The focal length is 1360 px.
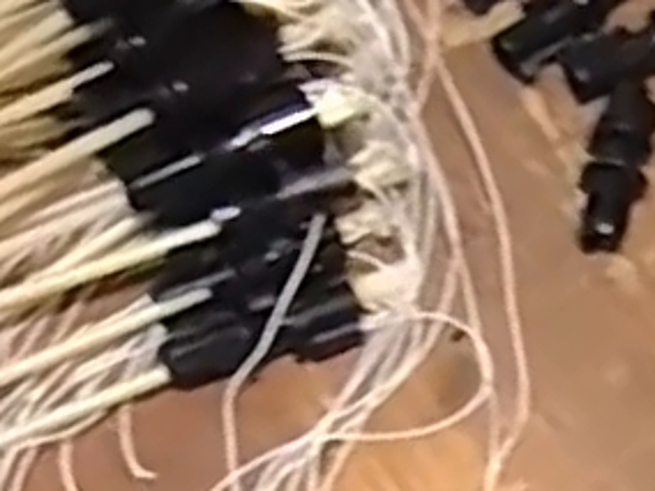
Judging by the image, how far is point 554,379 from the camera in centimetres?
47.0

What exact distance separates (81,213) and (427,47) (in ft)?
0.477

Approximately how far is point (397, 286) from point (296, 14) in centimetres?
10.2

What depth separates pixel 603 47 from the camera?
1.678 ft

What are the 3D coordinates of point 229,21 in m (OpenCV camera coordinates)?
(-0.030, -0.071, 0.440)

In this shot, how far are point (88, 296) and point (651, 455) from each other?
0.658ft

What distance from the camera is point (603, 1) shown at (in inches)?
20.27

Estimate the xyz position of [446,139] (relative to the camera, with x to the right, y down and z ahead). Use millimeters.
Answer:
(45, -40, 510)

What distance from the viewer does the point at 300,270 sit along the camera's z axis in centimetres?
46.7

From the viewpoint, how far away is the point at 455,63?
53.0 cm

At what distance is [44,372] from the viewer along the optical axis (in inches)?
18.56

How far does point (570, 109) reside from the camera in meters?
0.517

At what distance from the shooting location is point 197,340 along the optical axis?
470 mm

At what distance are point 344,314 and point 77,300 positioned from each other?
9.2 centimetres

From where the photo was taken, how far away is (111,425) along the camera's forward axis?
0.466m

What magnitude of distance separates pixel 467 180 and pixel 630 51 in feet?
0.264

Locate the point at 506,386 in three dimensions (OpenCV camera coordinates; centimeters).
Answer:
(6.2, 4.9, 46.8)
